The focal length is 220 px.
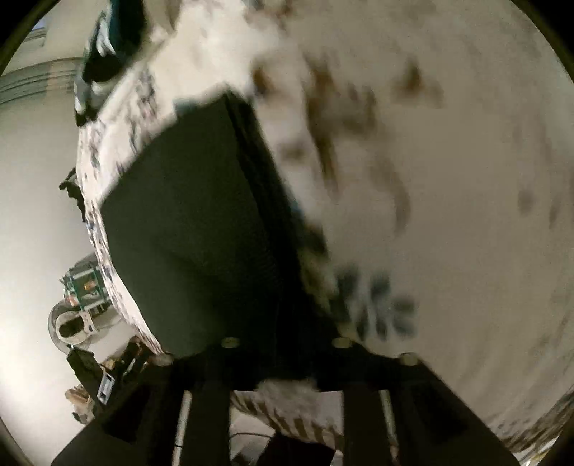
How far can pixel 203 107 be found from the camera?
0.143 metres

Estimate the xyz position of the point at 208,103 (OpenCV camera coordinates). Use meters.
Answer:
(-0.059, -0.108, 0.139)

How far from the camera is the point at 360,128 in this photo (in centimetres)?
9.8

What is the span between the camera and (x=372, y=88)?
0.086m

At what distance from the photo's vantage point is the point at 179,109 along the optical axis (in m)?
0.158

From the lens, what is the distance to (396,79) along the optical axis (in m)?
0.077

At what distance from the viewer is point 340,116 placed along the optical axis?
0.330 feet

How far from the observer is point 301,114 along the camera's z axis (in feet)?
0.363

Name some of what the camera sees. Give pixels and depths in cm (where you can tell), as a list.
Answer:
- blanket (448,179): 8.1 cm
- garment (187,222)

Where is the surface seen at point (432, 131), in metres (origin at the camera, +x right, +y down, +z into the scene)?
(0.070, -0.053, 0.077)

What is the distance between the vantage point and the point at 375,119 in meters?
0.092
